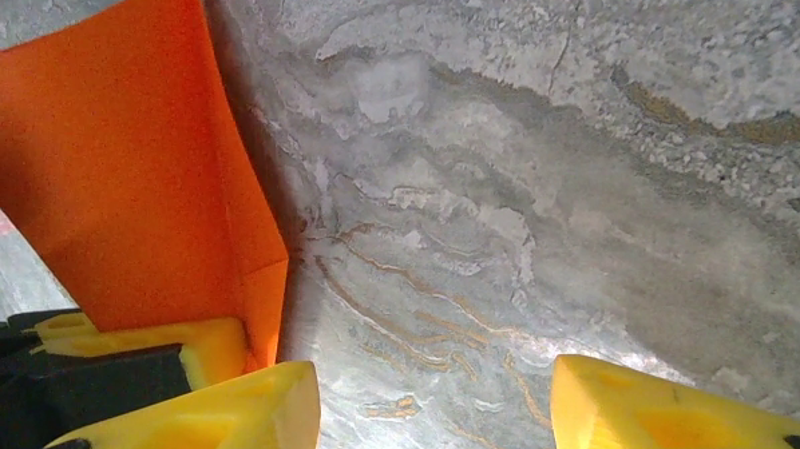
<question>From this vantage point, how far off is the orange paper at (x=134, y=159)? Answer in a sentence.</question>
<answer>The orange paper at (x=134, y=159) sits about 0.164m away.</answer>
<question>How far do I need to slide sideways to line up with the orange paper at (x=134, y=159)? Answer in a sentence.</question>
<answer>It's 0.094m to the left.</answer>
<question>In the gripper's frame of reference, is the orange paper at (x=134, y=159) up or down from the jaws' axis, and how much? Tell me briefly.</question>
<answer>A correction of 0.010m up.</answer>
